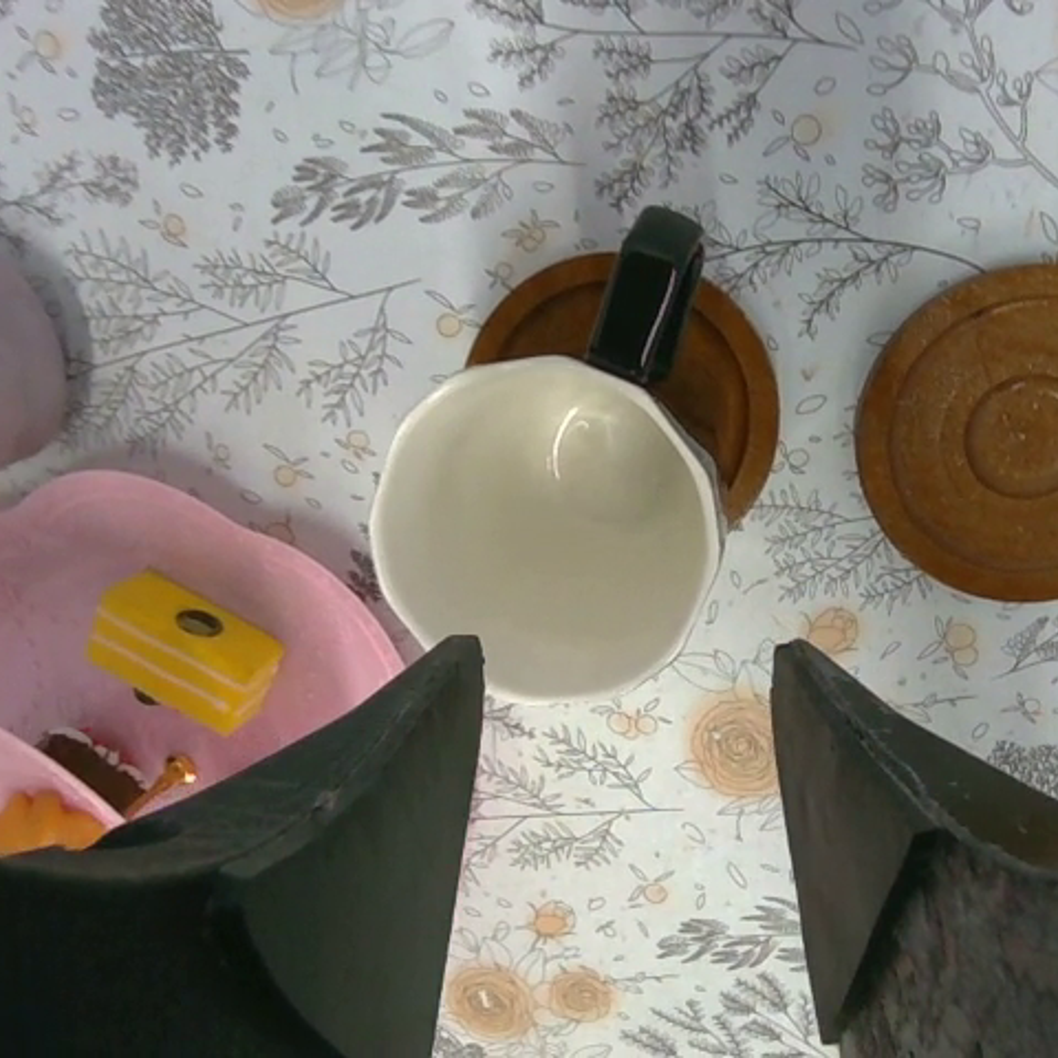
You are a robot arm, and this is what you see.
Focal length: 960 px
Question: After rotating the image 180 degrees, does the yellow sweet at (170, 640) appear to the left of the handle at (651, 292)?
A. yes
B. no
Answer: B

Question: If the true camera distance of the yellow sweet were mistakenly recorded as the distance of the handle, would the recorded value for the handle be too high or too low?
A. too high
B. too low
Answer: A

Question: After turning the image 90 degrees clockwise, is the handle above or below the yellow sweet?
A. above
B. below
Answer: B

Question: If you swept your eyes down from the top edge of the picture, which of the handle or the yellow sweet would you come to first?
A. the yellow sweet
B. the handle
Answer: B

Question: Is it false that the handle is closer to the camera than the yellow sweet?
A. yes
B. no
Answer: B

